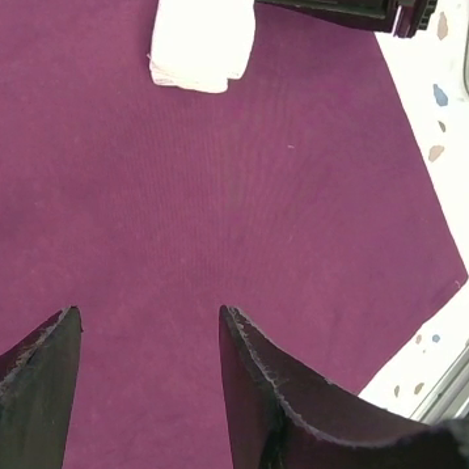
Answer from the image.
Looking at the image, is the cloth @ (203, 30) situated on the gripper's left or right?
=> Right
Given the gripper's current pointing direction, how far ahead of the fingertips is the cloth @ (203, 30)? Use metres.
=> 0.184 meters
